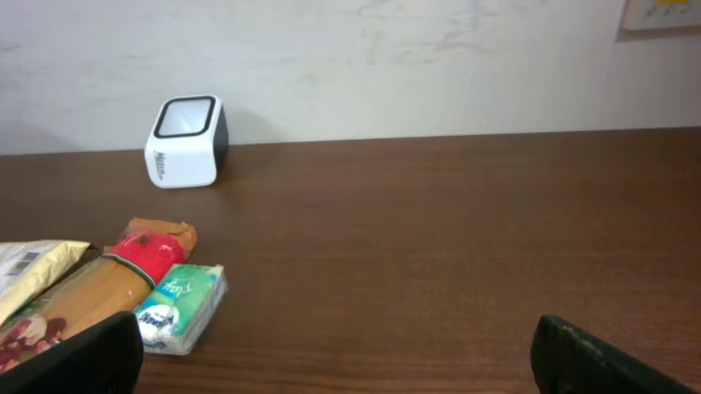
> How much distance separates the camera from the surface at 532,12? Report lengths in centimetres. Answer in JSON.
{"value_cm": 53.1}
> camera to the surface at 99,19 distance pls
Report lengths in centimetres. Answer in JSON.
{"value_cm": 55.1}
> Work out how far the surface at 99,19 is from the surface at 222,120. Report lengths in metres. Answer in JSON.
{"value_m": 0.228}
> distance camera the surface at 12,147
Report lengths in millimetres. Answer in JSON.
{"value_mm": 666}
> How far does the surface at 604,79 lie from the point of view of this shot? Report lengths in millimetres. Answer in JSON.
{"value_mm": 574}
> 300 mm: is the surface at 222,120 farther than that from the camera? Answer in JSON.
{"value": true}
